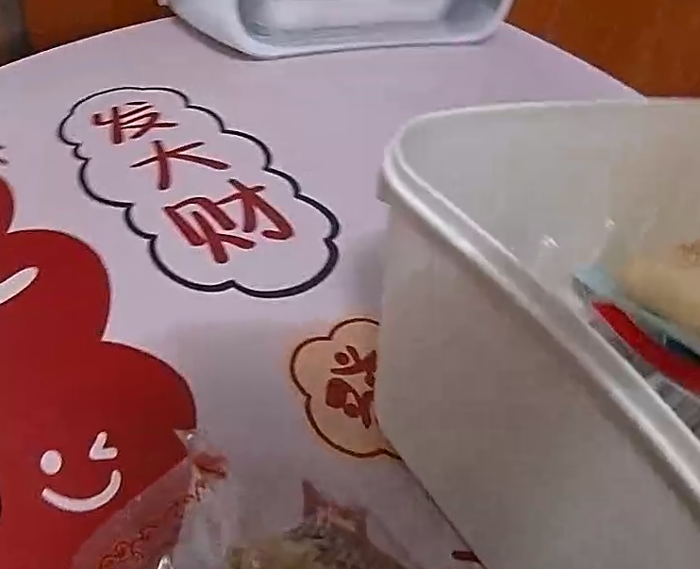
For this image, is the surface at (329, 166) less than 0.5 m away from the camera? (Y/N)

Y

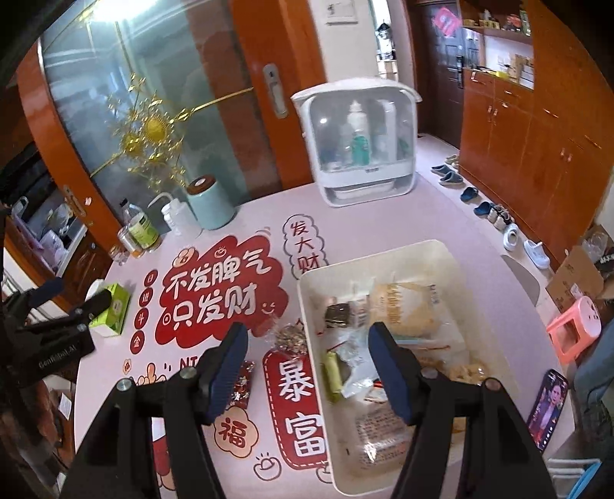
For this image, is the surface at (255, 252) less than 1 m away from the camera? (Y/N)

Y

